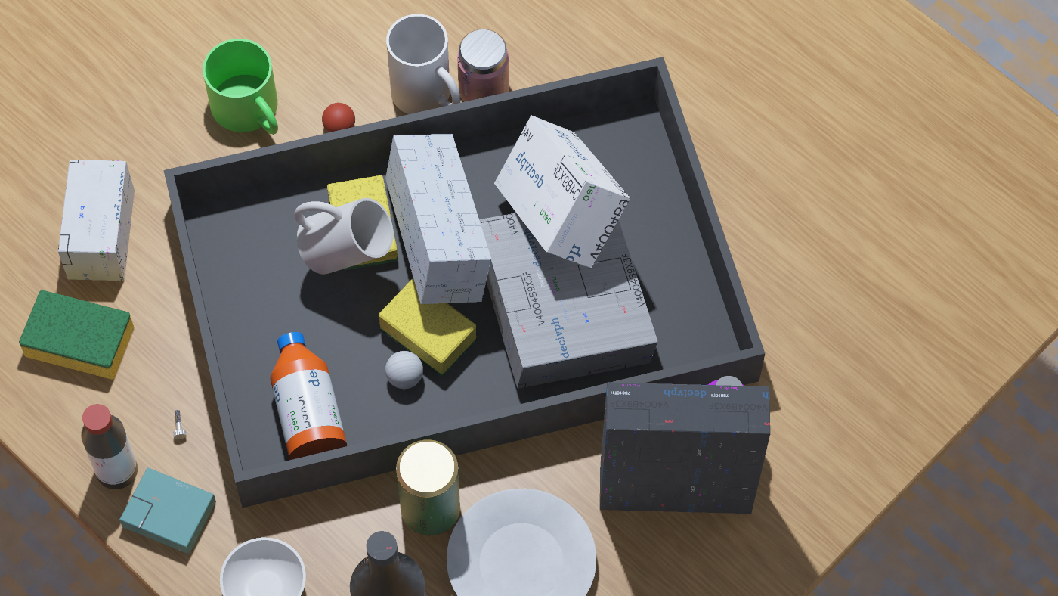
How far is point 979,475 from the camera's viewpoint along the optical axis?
3632mm

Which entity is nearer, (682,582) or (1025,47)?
(682,582)

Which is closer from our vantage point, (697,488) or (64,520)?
(697,488)

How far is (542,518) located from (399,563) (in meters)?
0.32

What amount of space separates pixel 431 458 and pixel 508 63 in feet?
1.75

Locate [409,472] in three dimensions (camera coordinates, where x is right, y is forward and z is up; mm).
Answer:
(-127, 2576, -185)

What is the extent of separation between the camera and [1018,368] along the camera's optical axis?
276.9cm

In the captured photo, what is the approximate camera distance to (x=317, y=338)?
2778mm

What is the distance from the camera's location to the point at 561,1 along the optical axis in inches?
117.60

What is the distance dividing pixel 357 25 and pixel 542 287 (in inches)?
18.00

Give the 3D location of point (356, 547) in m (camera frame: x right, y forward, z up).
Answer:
(-0.190, 2.668, -0.275)

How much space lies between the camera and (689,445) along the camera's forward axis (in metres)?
2.52

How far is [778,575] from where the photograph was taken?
8.714ft

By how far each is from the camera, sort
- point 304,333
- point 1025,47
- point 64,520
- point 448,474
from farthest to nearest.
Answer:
point 1025,47
point 64,520
point 304,333
point 448,474

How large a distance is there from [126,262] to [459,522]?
0.51 m

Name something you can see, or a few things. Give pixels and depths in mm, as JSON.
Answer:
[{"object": "box", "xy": [96, 220], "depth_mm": 2767}, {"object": "sponge", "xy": [76, 334], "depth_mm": 2741}]

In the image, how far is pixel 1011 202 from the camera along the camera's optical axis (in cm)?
286.5

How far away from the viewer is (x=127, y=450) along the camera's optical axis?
2640 millimetres
